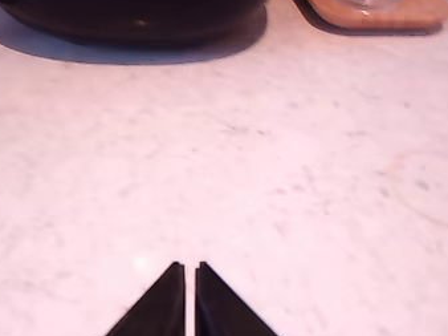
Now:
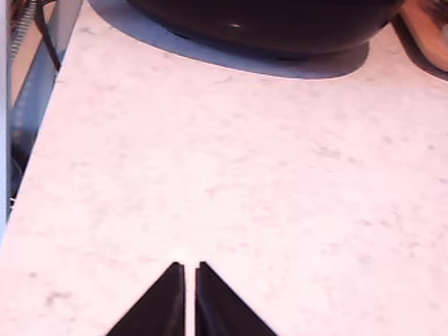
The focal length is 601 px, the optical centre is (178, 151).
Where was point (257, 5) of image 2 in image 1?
[141, 0]
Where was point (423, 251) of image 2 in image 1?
[338, 206]
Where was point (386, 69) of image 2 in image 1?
[285, 36]
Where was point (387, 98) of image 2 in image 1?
[290, 65]
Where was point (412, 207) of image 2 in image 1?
[324, 166]
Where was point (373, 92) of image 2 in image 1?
[275, 61]
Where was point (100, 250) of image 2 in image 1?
[14, 276]
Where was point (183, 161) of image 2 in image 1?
[92, 168]
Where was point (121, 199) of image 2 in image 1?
[32, 220]
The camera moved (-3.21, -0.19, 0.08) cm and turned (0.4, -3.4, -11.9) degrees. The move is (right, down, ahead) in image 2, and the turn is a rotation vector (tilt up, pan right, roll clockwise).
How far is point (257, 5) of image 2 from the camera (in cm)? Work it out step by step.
Match in image 1: (141, 0)
Lens distortion: small
With the camera's turn undone = (141, 0) rotated by (-0.4, 3.4, 11.9) degrees = (208, 4)
Parallax in x = 208 - 257 = -49 px
Pixels from centre = 208 - 178 = 30 px
Depth = (focal length · move right - pixels from centre · move ahead) / parallax = (601 · (-3.21) - 30 · 0.08) / (-49) = (-1929.21 - 2.4) / (-49) = -1931.61 / (-49) = 39.4 cm
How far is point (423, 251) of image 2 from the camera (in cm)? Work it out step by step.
Match in image 1: (338, 206)
Lens distortion: small
With the camera's turn undone = (338, 206) rotated by (-0.4, 3.4, 11.9) degrees = (361, 247)
Parallax in x = 361 - 423 = -62 px
Pixels from centre = 361 - 178 = 183 px
Depth = (focal length · move right - pixels from centre · move ahead) / parallax = (601 · (-3.21) - 183 · 0.08) / (-62) = (-1929.21 - 14.64) / (-62) = -1943.85 / (-62) = 31.4 cm
